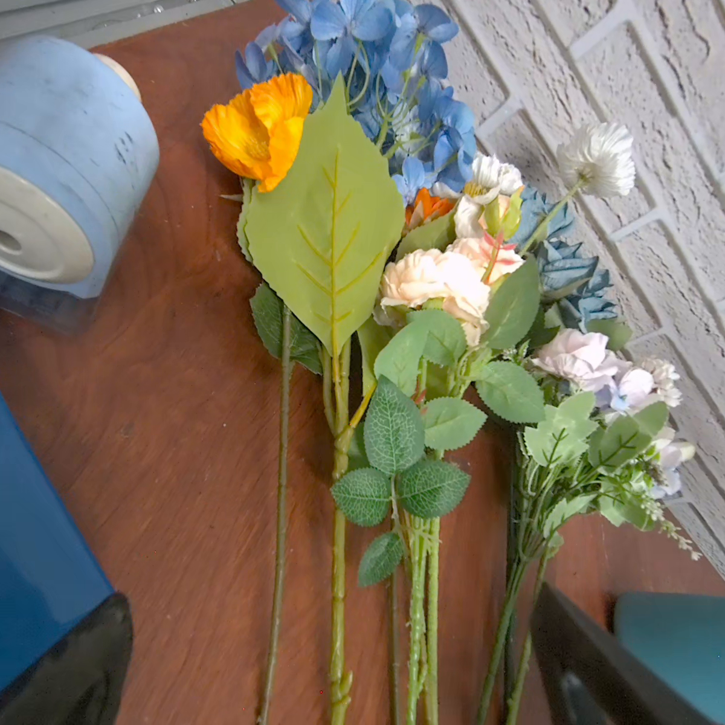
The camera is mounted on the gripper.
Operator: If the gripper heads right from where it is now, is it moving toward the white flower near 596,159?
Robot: yes
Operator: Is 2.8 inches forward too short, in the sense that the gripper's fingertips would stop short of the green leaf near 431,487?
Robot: yes
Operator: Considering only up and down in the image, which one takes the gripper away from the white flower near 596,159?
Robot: down
